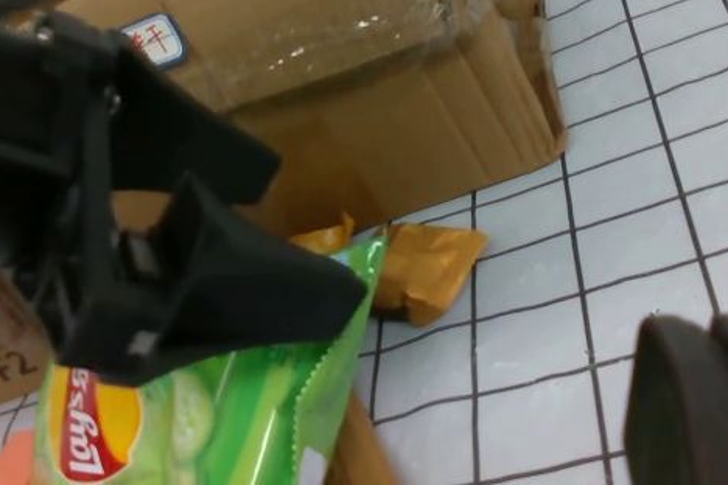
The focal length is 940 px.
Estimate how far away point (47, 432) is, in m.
0.36
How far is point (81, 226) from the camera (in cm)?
21.9
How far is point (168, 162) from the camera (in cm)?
31.1
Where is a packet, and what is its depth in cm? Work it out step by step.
Pixel: (430, 260)
Edge pixels: (416, 323), (440, 228)
Size in pixels = sqrt((440 - 416)**2 + (323 - 228)**2) = 98 px
Real size ~ 4.4 cm
Distance = focal length * real size / size in pixels = 940 * 4.4 / 98 = 42.2 cm
